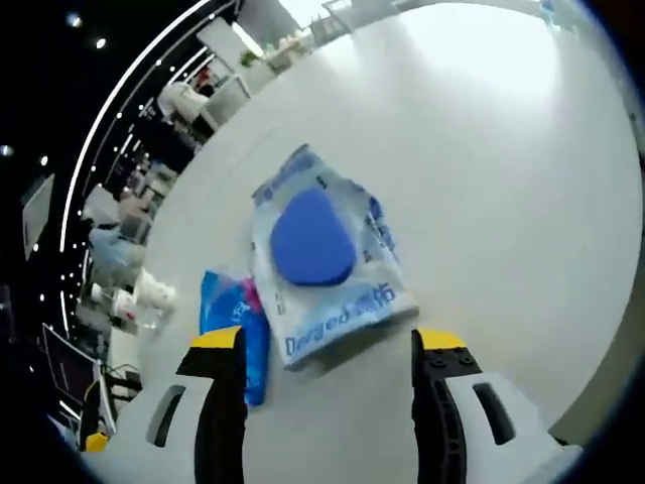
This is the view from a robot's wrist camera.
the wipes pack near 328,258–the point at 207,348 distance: 0.109 meters
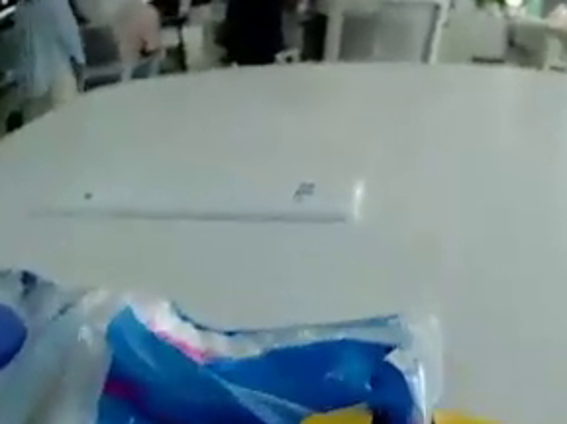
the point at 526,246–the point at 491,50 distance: 4.411 meters
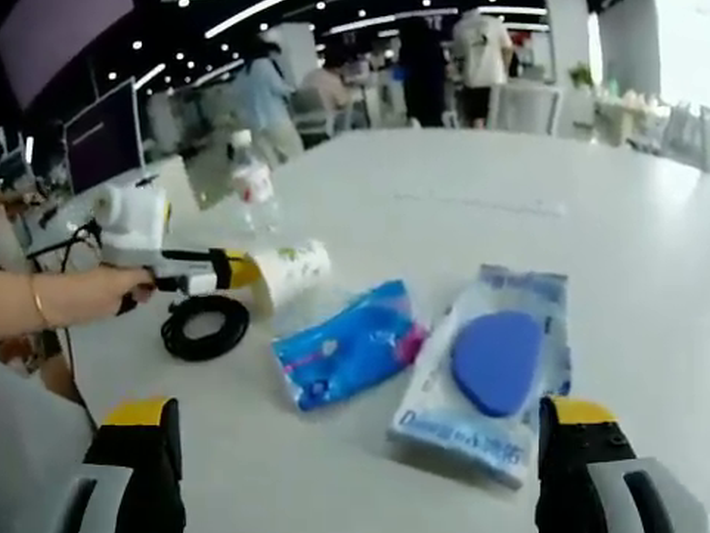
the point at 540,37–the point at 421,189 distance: 5.458 meters
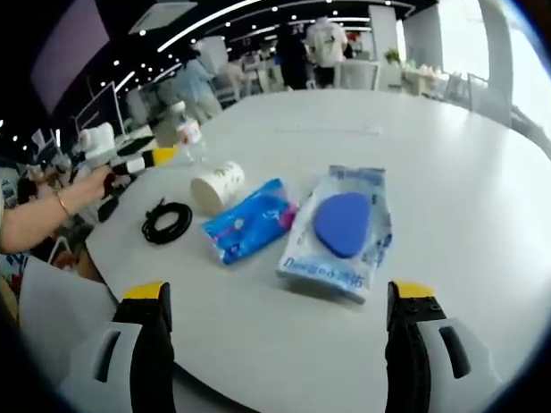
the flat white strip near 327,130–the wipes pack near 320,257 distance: 0.384 meters
